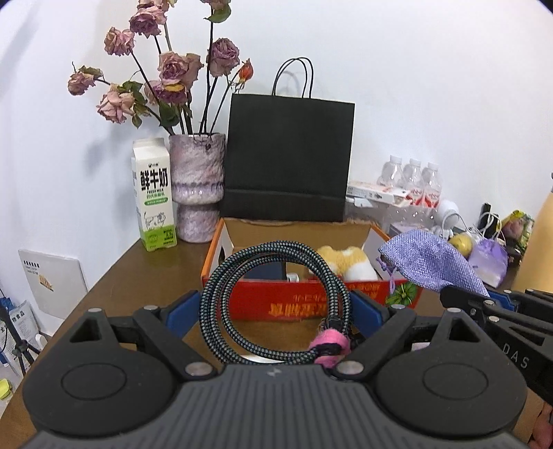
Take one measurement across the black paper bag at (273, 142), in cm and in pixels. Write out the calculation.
Actual size: about 24.7 cm
Endpoints: (227, 137), (350, 151)
Size in pixels = sqrt((350 - 227)^2 + (151 - 137)^2) = 124 px
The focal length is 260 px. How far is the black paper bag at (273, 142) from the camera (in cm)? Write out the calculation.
Distance = focal length * actual size / size in pixels = 260 * 24.7 / 124 = 51.8 cm
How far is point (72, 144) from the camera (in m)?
0.565
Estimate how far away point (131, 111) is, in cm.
38.3
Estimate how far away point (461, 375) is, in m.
0.046
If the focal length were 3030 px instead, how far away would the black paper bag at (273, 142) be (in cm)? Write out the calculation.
Distance = focal length * actual size / size in pixels = 3030 * 24.7 / 124 = 603.6 cm
